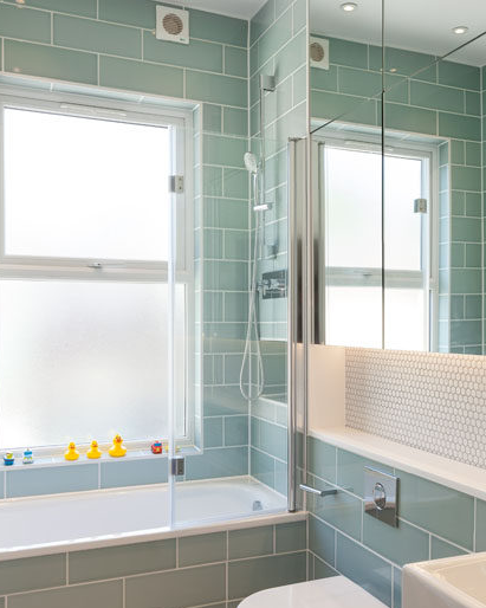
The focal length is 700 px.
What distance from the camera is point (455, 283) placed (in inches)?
79.7

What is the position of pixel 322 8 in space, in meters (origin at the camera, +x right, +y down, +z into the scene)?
(0.34, -1.24, 2.90)

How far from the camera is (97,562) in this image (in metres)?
2.73

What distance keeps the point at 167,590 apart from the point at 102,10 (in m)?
2.68

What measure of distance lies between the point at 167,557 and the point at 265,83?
219 centimetres

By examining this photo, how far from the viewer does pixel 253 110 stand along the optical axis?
3509mm

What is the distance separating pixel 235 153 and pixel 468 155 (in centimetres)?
140

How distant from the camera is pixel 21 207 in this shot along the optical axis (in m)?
3.58

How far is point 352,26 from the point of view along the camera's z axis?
268cm

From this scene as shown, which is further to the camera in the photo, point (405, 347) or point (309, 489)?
point (309, 489)

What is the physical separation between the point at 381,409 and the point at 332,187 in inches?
37.0

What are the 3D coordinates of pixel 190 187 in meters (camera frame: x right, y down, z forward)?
(-0.22, -0.51, 3.10)

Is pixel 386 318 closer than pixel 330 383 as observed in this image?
Yes

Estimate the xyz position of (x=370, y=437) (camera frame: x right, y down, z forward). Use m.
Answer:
(0.53, 0.55, 2.81)

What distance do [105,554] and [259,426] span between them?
0.80 meters

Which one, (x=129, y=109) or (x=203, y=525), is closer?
(x=203, y=525)

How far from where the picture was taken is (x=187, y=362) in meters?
3.06

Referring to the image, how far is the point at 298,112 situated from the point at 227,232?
0.61 m

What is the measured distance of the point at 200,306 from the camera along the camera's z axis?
10.1 feet

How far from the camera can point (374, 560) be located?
2.49 metres

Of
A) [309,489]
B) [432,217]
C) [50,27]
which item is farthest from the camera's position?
[50,27]

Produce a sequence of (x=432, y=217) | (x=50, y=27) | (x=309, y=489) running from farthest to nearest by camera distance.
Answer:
1. (x=50, y=27)
2. (x=309, y=489)
3. (x=432, y=217)

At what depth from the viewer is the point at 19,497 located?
3.39 meters
